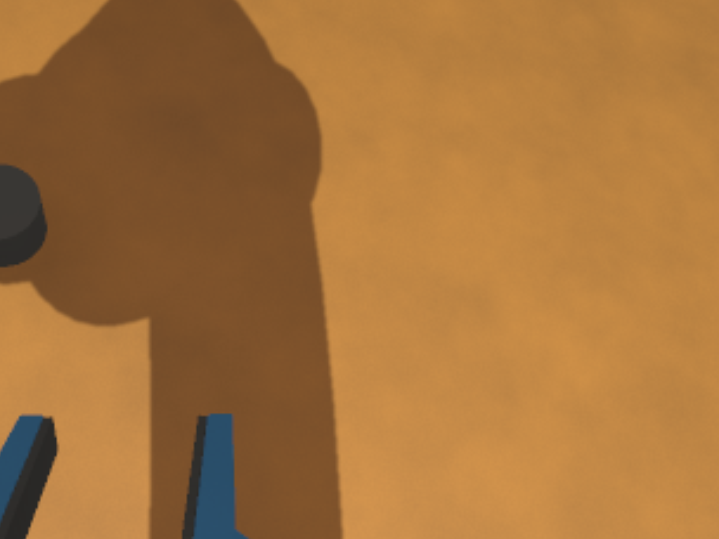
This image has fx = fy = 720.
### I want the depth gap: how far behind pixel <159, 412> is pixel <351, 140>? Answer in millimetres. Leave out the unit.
63

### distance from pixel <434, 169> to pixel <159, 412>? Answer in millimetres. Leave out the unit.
154

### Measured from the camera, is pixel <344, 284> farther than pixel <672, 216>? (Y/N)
N.

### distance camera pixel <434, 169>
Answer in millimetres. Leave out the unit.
318

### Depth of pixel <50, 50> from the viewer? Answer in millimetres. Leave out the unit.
285

